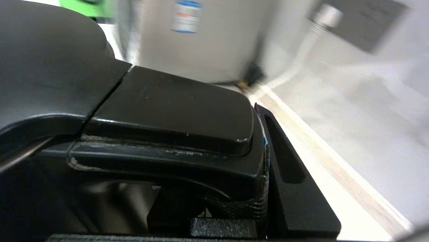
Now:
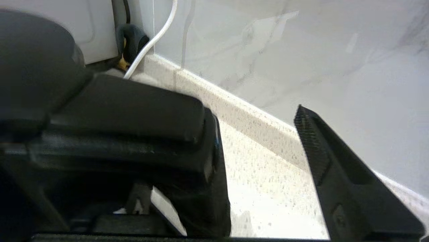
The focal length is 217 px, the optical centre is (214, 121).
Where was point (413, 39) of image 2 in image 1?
[414, 133]
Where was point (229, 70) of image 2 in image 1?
[312, 112]
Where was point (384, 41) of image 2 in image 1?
[401, 129]
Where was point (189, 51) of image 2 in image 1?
[290, 93]
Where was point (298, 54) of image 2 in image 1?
[356, 119]
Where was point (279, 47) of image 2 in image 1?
[347, 112]
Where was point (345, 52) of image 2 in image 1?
[381, 127]
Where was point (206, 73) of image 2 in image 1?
[296, 109]
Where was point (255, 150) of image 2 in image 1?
[314, 162]
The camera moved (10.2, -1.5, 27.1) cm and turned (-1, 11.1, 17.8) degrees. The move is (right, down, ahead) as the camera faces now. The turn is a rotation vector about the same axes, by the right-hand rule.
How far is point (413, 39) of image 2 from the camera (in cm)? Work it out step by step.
Match in image 1: (414, 133)
Lens distortion: small
Corrected for the turn = (414, 133) rotated by (1, -11.1, -17.8) degrees = (343, 80)
Shift in x = 343 - 413 = -70 px
Pixels from centre = 343 - 214 = 129 px
Depth = (focal length * move right - pixels from centre * move ahead) / shift = (217 * 10.2 - 129 * 27.1) / (-70) = (2213.4 - 3495.9) / (-70) = -1282.5 / (-70) = 18.3 cm
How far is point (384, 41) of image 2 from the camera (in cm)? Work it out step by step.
Match in image 1: (401, 129)
Lens distortion: small
Corrected for the turn = (401, 129) rotated by (1, -11.1, -17.8) degrees = (332, 80)
Shift in x = 332 - 384 = -52 px
Pixels from centre = 332 - 214 = 118 px
Depth = (focal length * move right - pixels from centre * move ahead) / shift = (217 * 10.2 - 118 * 27.1) / (-52) = (2213.4 - 3197.8) / (-52) = -984.4 / (-52) = 18.9 cm
